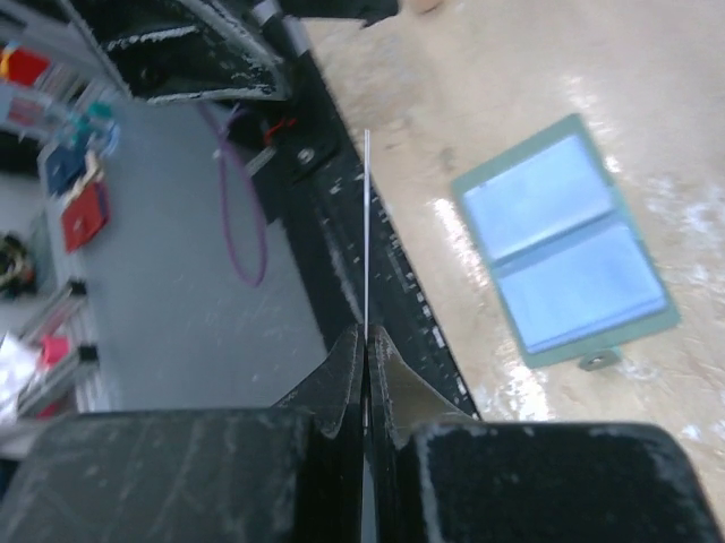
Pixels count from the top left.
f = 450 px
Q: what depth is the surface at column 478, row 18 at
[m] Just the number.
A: 0.370
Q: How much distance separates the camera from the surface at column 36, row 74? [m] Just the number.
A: 0.939
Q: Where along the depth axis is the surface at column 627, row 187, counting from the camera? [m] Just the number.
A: 0.300
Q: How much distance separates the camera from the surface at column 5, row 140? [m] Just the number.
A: 2.159
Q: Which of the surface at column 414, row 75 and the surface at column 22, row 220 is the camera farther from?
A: surface at column 22, row 220
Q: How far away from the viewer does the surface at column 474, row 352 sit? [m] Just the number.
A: 0.351
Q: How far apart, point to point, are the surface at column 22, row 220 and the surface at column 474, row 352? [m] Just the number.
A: 2.765
